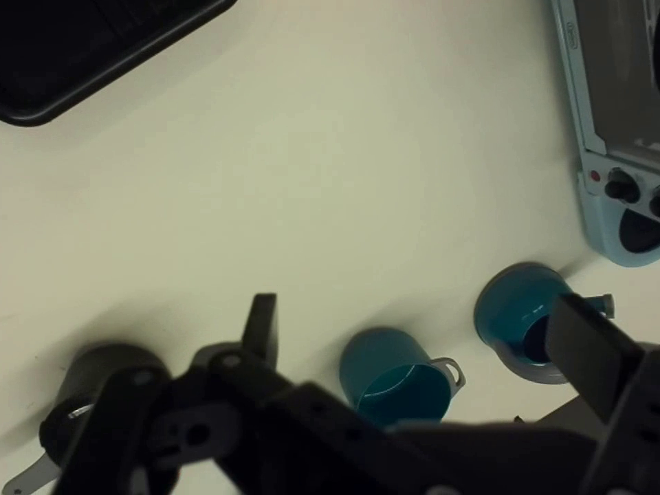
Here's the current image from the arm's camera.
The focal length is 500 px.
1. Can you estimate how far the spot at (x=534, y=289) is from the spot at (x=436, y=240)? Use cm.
13.3
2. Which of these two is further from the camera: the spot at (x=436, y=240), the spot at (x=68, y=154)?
spot at (x=436, y=240)
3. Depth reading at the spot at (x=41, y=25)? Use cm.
39.4
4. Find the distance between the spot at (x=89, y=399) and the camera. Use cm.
43.8
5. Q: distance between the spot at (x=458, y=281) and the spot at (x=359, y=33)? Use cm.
31.1
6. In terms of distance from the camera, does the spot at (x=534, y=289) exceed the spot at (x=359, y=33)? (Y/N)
Y.
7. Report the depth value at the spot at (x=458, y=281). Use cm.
61.9
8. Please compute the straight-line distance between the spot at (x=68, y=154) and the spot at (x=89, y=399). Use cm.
21.8
